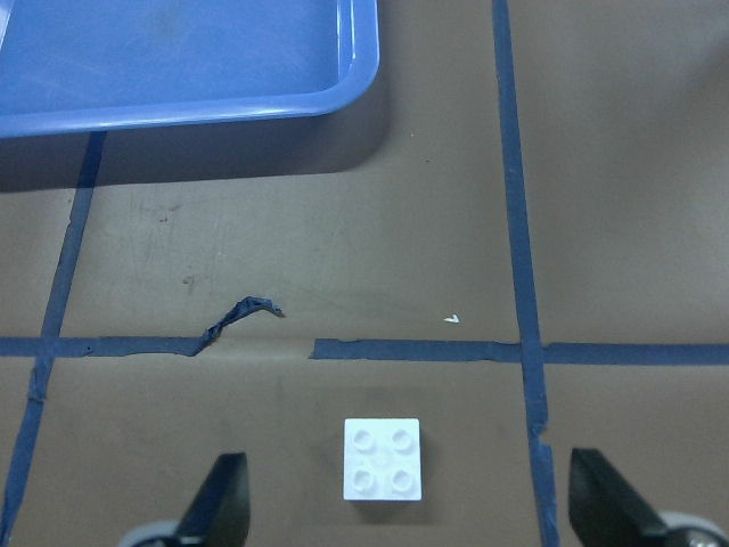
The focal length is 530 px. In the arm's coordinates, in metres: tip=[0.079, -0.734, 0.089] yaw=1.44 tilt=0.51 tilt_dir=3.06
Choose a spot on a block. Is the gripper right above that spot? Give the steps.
Block: at (381, 447)
Going straight down, the gripper lands at: (401, 472)
Error right in the picture ≈ -0.008 m
Error up in the picture ≈ 0.010 m
Picture right, in the arm's axes = (cos(yaw), sin(yaw)) = (cos(1.44), sin(1.44)) = (0.130, 0.991)
Picture up, in the arm's axes = (-sin(yaw), cos(yaw)) = (-0.991, 0.130)
Move = error right × picture right + error up × picture up = -0.008 × (0.130, 0.991) + 0.010 × (-0.991, 0.130) = (-0.011, -0.007) m
Target = tip + move = (0.079, -0.734) + (-0.011, -0.007) = (0.068, -0.741) m
Distance to move = √((-0.011)² + (-0.007)²) = 0.013 m
Lined up (within 0.02 m)? 0.013 < 0.02, so yes
